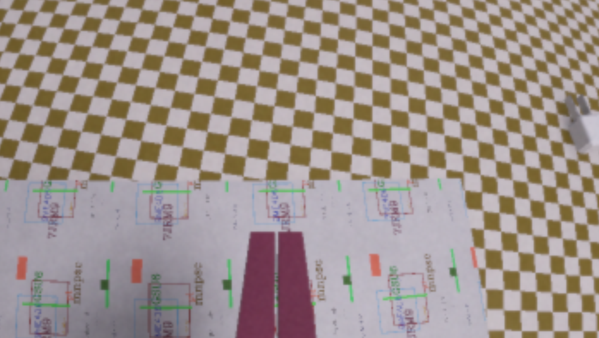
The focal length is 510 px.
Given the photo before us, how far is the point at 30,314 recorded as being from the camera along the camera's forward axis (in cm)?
20.9

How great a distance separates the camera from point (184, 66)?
279mm

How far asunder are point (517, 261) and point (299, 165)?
0.13 meters

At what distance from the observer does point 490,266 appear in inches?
10.21

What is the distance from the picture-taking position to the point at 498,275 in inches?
10.15

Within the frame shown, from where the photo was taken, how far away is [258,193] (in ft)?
0.84

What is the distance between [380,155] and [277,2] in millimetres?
119

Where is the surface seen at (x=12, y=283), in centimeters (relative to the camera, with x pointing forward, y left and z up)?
(21.3, 13.7, -5.6)

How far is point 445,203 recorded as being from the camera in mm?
270

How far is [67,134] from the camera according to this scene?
0.25 meters

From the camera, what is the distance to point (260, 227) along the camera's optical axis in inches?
9.74

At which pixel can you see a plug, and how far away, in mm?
(587, 127), 292 mm

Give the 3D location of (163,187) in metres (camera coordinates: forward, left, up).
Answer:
(0.247, 0.067, -0.010)
